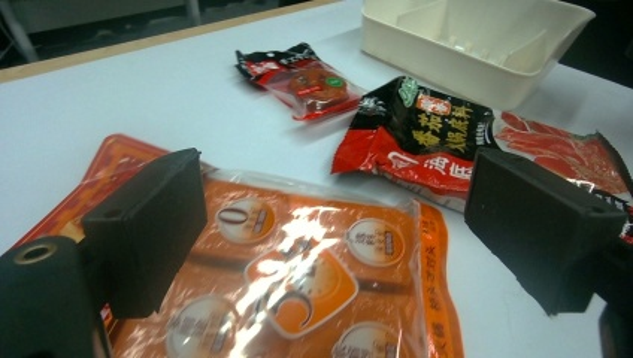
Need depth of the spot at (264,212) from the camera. Roughly 20.5 centimetres.
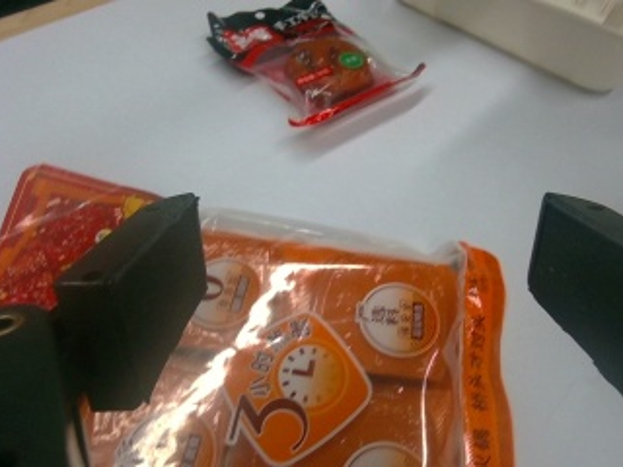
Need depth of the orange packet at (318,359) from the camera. Roughly 17.3 centimetres.
